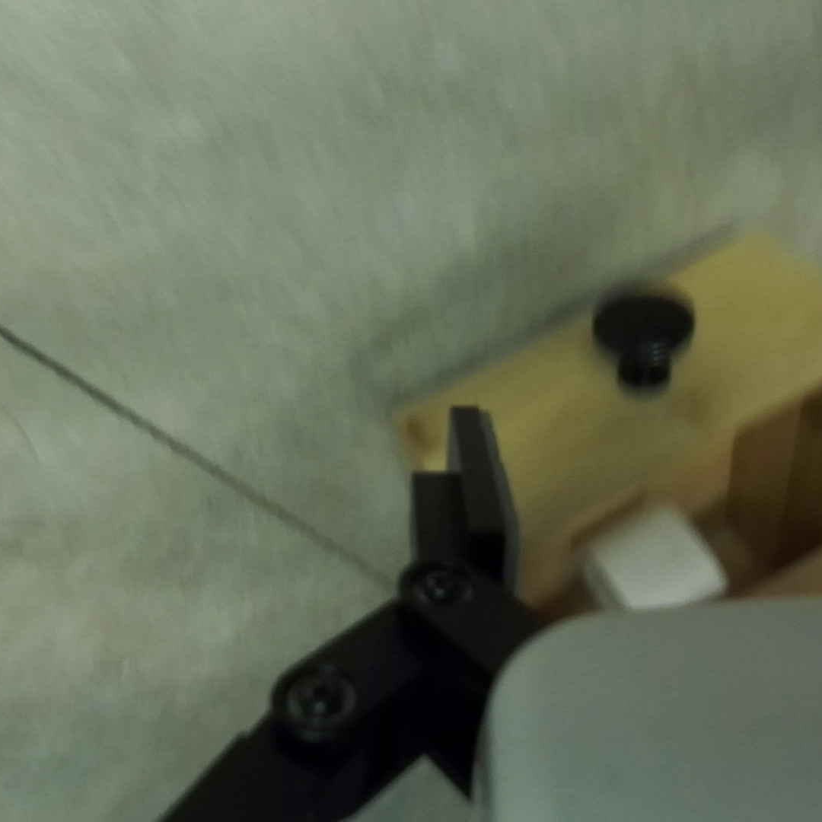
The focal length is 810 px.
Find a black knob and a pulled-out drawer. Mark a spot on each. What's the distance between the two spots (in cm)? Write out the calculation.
Black knob: pixel (645, 324), depth ≈ 24.9 cm
Pulled-out drawer: pixel (548, 405), depth ≈ 26.9 cm
Gap across the image ≈ 3.5 cm
Depth gap = 26.9 − 24.9 = 2.0 cm
Straight-line distance = √(gap across the image² + depth gap²) = √(3.5² + 2.0²) = 4.0 cm
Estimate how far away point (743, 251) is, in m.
0.295
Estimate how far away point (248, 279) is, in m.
0.238
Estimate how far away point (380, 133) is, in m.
0.226
